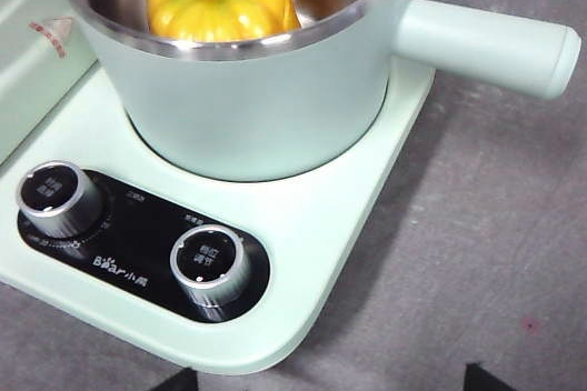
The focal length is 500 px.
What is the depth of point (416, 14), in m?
0.23
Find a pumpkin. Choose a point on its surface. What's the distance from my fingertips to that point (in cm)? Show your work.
Where the fingertips would meet: at (333, 383), depth ≈ 12.3 cm
Pumpkin: at (224, 17), depth ≈ 25.0 cm
Forward = object depth - fingertip depth = 25.0 - 12.3 = 12.7 cm
Right of the fingertips ≈ -5.3 cm
Down from the fingertips ≈ -15.2 cm
Distance = √(forward² + right² + down²) = √(12.7² + (-5.3)² + (-15.2)²) = 20.5 cm
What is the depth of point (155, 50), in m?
0.19
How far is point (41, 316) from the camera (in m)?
0.29
